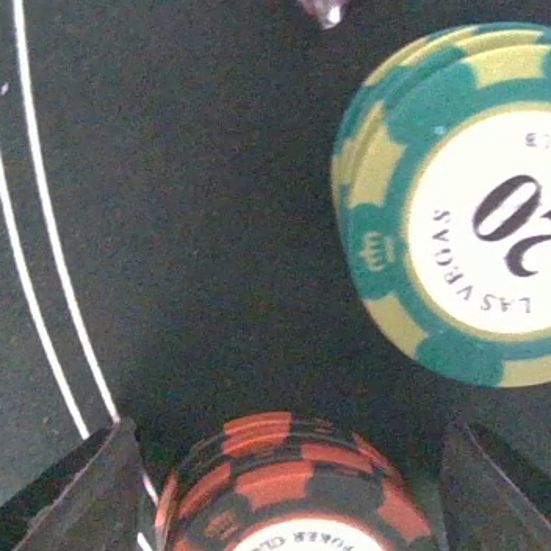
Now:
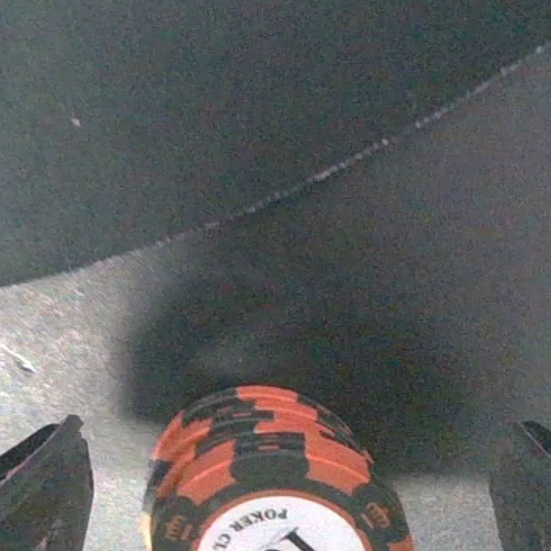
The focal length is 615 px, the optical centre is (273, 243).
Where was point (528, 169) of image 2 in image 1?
out of view
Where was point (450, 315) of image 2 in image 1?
out of view
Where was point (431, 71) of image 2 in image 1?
out of view
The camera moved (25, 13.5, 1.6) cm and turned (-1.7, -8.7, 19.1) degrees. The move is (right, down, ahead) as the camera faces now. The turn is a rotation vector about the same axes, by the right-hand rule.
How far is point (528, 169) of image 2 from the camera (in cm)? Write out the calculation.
In image 1: out of view, so can't triangulate
Depth ≈ 9.5 cm
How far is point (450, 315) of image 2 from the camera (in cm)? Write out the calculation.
In image 1: out of view, so can't triangulate
Depth ≈ 10.1 cm
